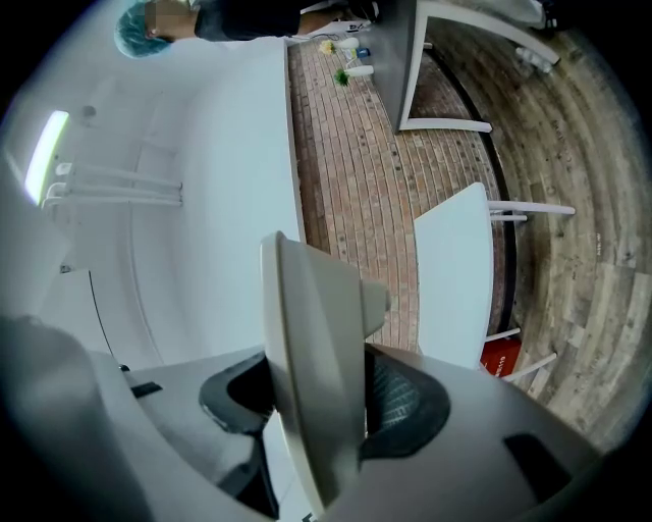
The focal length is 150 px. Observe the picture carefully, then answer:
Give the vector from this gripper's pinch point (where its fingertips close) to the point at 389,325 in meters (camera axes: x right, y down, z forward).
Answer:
(0.410, 0.338, 0.795)

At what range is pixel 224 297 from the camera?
106.6cm

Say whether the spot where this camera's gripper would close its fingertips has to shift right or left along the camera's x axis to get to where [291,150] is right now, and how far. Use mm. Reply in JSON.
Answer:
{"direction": "left", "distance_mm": 210}

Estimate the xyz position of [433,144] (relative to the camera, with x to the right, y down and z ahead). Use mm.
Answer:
(656, -736, 685)

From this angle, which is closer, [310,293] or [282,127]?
[310,293]

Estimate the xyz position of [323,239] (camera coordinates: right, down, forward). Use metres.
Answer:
(-0.018, -0.157, 0.949)

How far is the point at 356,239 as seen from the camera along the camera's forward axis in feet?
2.942

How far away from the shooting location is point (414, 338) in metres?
0.865

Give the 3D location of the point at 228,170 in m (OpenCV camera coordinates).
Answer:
(-0.724, -0.695, 0.925)

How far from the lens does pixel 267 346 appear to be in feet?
0.217

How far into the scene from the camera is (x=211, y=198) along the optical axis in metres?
0.997

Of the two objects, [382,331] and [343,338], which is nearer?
[343,338]

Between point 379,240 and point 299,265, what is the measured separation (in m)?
0.862

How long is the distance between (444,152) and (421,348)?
3.989 ft

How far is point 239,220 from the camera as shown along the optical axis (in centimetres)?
94.2

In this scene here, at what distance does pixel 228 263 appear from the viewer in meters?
1.012

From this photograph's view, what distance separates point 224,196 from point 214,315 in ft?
3.257

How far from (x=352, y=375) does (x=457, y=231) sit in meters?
0.522

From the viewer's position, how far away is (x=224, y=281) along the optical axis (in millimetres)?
1047

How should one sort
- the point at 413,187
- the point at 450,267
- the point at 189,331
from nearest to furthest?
the point at 450,267 < the point at 413,187 < the point at 189,331

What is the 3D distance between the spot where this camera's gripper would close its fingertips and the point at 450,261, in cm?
56.7

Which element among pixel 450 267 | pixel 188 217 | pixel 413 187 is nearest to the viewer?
pixel 450 267

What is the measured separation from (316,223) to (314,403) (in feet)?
3.099

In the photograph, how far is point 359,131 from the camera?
794mm

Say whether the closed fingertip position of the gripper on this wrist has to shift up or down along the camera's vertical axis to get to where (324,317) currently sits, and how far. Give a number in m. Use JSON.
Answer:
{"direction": "up", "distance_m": 0.027}

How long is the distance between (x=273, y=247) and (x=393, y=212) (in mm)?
900

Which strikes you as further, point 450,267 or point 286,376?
point 450,267
